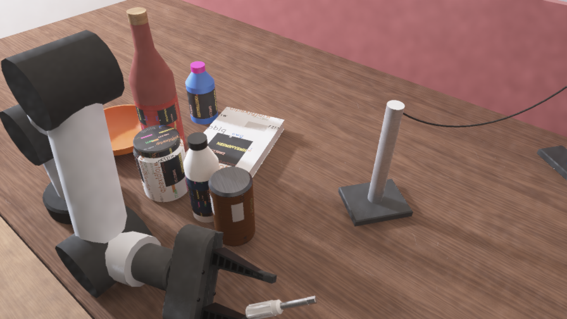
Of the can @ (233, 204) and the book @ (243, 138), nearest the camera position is the can.
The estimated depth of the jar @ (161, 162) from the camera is 672 mm.
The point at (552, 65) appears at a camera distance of 849 mm.
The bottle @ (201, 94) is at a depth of 872 mm.
